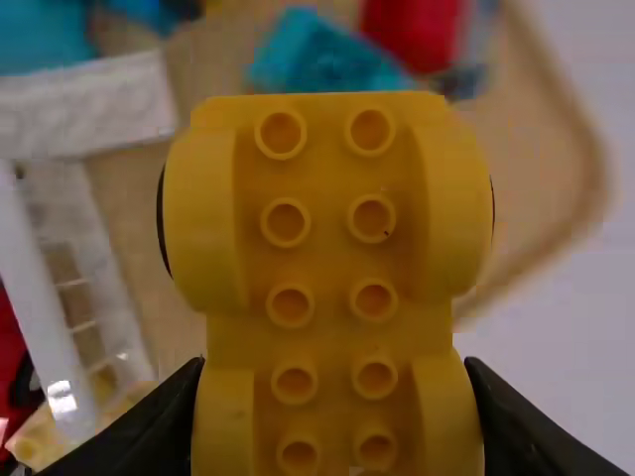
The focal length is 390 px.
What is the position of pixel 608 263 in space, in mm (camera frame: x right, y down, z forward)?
(133, 10, 180)

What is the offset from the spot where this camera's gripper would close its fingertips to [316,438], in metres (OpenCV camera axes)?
(-0.002, -0.004, -0.036)

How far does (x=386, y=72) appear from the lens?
0.473 ft

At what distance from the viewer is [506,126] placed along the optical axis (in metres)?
0.17

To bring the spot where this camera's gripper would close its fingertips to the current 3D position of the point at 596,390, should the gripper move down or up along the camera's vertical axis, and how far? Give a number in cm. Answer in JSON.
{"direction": "down", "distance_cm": 3.7}

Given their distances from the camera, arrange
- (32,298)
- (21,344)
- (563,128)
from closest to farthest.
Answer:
(32,298) → (21,344) → (563,128)

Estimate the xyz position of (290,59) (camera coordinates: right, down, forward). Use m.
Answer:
(-0.013, -0.067, 0.143)

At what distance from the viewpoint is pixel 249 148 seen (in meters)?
0.07

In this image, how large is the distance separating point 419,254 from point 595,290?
0.16 meters

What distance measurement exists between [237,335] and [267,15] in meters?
0.14

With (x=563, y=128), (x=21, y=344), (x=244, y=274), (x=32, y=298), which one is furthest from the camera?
(x=563, y=128)

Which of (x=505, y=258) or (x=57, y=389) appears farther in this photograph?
(x=505, y=258)

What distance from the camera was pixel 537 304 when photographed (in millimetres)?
178

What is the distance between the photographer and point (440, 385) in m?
0.07

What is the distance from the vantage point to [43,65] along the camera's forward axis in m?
0.14

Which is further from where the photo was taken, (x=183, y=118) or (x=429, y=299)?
(x=183, y=118)

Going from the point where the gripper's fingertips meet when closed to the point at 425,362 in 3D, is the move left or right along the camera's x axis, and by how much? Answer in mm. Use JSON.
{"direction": "right", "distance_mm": 19}

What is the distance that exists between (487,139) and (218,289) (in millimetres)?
146

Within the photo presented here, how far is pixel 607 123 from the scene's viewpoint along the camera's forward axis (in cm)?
17.5

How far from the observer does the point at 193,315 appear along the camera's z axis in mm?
160

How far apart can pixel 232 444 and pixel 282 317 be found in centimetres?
2.4

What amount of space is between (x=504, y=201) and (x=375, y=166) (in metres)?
0.12

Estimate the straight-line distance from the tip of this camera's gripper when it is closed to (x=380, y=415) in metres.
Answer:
0.02

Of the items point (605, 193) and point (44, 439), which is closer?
point (44, 439)

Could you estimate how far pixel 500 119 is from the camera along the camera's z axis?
0.17 metres

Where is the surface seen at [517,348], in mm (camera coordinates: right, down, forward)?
(89, 49, 178)

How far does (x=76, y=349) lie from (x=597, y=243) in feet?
0.71
